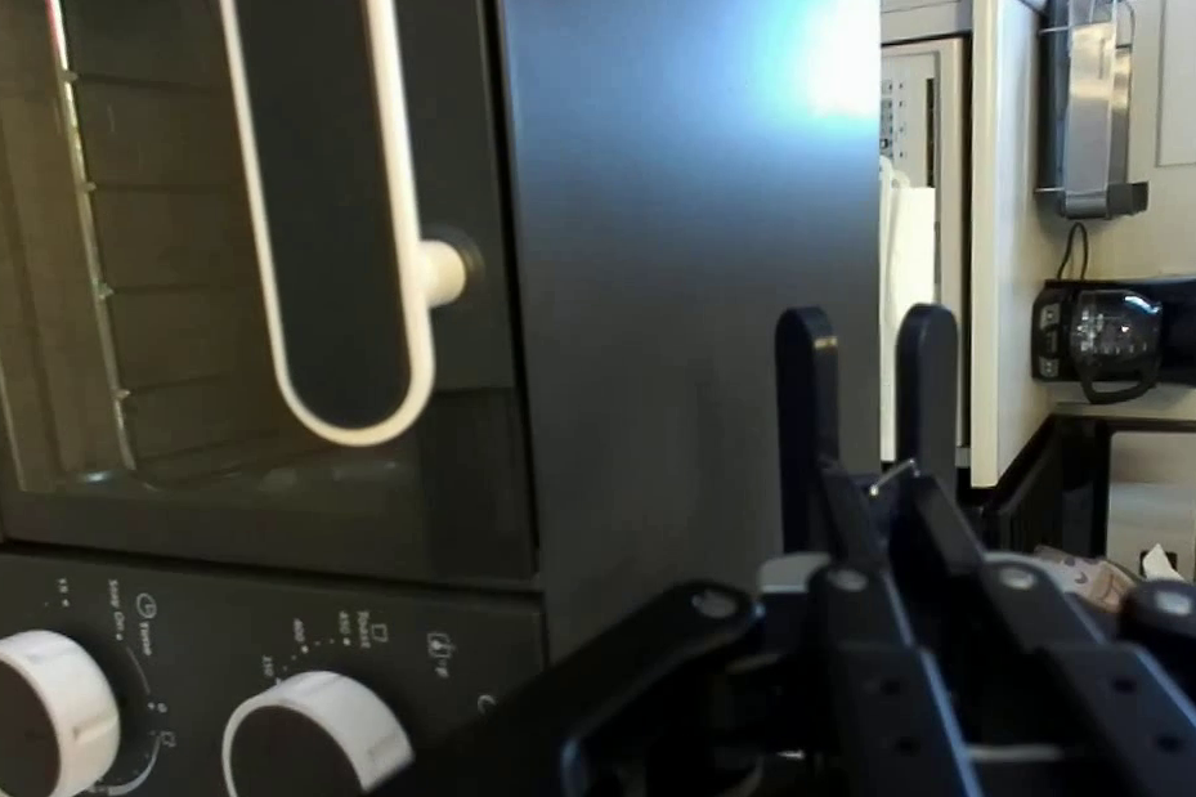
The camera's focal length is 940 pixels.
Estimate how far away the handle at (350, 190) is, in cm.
14.2
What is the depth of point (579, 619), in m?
0.195
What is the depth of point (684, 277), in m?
0.222
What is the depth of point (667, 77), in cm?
21.1
